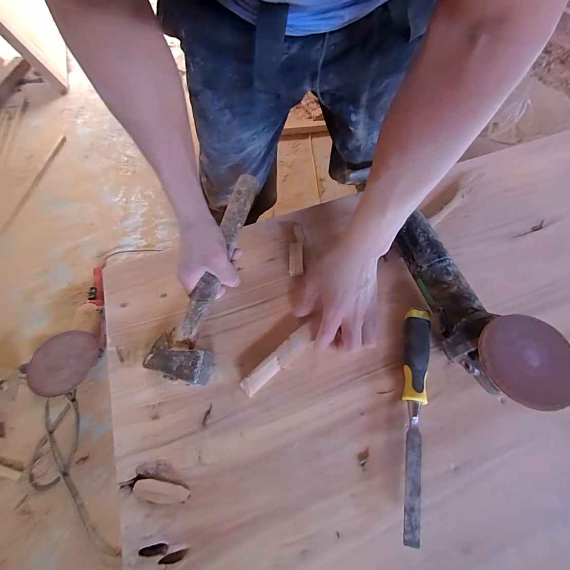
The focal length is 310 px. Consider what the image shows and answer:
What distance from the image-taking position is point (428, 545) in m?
0.32

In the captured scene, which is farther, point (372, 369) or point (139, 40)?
point (372, 369)

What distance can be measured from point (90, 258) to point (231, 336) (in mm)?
1007

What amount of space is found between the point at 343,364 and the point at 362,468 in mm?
121

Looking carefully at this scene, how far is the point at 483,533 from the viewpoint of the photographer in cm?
32.2

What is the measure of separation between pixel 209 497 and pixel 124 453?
11.7cm

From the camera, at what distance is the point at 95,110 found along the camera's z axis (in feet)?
5.38

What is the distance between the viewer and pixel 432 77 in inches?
9.94

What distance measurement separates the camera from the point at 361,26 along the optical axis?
418mm

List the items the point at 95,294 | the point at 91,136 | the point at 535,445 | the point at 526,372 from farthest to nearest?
the point at 91,136 > the point at 95,294 > the point at 535,445 > the point at 526,372

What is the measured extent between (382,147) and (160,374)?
1.277ft

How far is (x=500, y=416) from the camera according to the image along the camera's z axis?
374 millimetres

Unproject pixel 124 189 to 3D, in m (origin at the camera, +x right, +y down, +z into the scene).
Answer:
(-0.720, -0.430, 1.372)

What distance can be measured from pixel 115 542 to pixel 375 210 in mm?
941

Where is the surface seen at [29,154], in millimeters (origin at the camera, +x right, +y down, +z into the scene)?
(-1175, -600, 1404)

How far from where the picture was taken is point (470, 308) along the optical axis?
1.228 ft

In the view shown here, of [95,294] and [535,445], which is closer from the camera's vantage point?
[535,445]

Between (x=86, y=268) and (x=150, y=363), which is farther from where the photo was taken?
(x=86, y=268)

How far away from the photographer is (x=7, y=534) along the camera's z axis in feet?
2.40

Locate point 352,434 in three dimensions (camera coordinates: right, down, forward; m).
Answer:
(0.082, 0.181, 0.372)

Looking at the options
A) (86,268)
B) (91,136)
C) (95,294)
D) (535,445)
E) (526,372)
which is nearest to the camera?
(526,372)

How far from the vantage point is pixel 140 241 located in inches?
46.98

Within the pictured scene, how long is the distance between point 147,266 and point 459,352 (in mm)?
471
